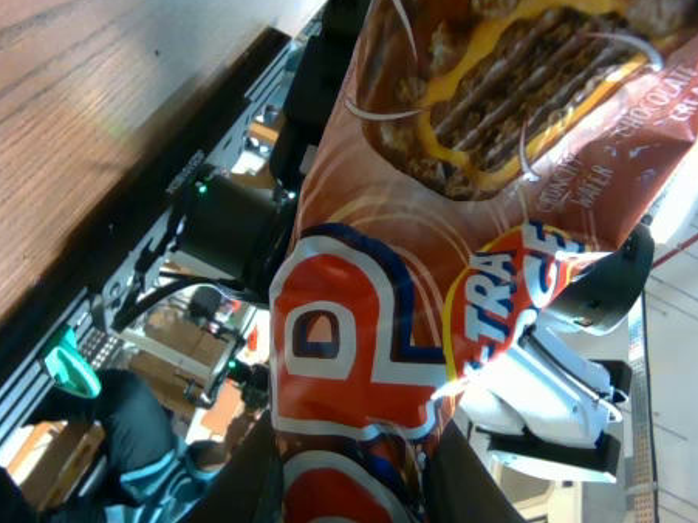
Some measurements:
is the camera less than 0.1 m away from the spot at <174, 127>
Yes or no? Answer: no
Quick sanity check: the spot at <192, 155> more than 0.2 m out from the camera? Yes or no? Answer: yes
Which is the more faraway one, the spot at <641, 273> or the spot at <194, 27>? Answer: The spot at <194, 27>, it's more distant.
What depth does the camera see the spot at <135, 13> at, in m? Answer: The spot at <135, 13> sits about 0.236 m away.
Order the spot at <28, 252> and the spot at <403, 410> by distance to the camera: which is closest? Answer: It looks like the spot at <403, 410> is nearer.
